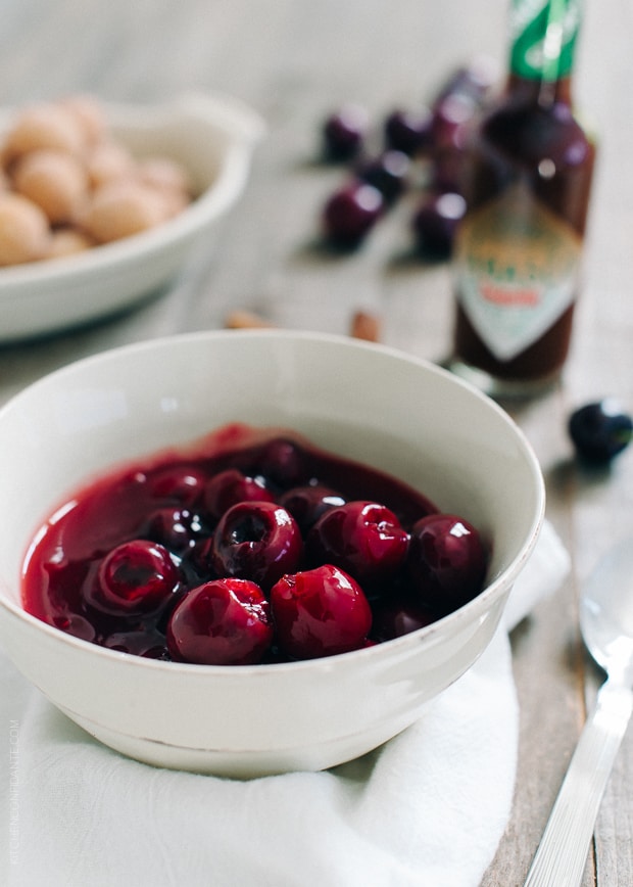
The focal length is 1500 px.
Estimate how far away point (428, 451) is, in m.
0.41
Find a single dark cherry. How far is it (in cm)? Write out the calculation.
Pixel: (221, 624)
Edges: (167, 638), (270, 612)
Apparent size = sqrt((270 - 167)^2 + (638 - 612)^2) = 106 px
True size ≈ 2.4 cm
Distance from the camera = focal length * true size / apparent size = 1500 * 2.4 / 106 = 34.0 cm
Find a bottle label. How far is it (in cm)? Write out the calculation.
Pixel: (516, 271)
Edges: (507, 359), (522, 185)
Apparent size = sqrt((522 - 507)^2 + (359 - 185)^2) = 175 px
True size ≈ 5.8 cm
Distance from the camera = focal length * true size / apparent size = 1500 * 5.8 / 175 = 49.7 cm
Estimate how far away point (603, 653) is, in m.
0.40
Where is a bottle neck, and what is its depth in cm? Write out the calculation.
Pixel: (539, 90)
Edges: (506, 87), (571, 93)
Apparent size = sqrt((571 - 506)^2 + (93 - 87)^2) = 65 px
True size ≈ 2.1 cm
Distance from the camera = focal length * true size / apparent size = 1500 * 2.1 / 65 = 48.5 cm
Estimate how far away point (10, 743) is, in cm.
36.7
